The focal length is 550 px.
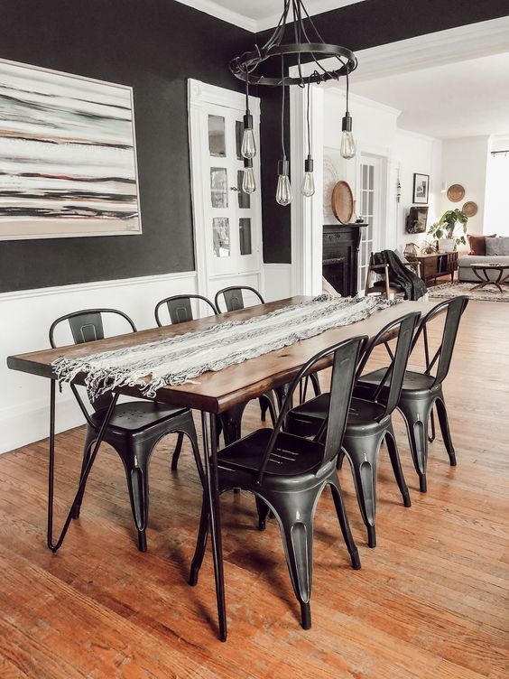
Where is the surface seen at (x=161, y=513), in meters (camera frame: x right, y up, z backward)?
(-0.43, -0.80, -2.55)

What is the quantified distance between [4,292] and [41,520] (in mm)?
1396

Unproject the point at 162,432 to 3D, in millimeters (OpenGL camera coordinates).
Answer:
(-392, -396, -2363)

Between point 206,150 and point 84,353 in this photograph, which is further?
point 206,150

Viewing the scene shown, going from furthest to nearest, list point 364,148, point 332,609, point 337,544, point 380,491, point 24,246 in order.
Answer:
point 364,148 → point 24,246 → point 380,491 → point 337,544 → point 332,609

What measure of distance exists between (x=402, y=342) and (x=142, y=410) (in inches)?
47.3

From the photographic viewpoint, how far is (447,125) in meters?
10.2

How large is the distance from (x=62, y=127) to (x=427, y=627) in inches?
127

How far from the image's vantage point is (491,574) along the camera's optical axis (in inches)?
80.3

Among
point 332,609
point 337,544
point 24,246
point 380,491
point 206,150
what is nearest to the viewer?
point 332,609

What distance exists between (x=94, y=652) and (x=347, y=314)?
200 centimetres

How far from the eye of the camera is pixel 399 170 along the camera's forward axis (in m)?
9.85

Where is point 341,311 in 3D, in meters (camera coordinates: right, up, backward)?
(0.49, 0.16, -3.12)

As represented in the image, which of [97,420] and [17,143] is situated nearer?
[97,420]

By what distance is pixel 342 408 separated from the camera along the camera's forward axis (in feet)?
6.37

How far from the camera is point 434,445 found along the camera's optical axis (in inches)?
127

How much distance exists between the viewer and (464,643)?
1.71m

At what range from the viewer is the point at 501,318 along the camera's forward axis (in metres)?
7.09

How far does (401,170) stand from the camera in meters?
10.3

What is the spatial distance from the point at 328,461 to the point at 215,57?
3709 mm

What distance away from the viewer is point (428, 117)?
30.7 feet

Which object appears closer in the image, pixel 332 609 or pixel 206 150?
pixel 332 609

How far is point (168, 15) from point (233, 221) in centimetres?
161
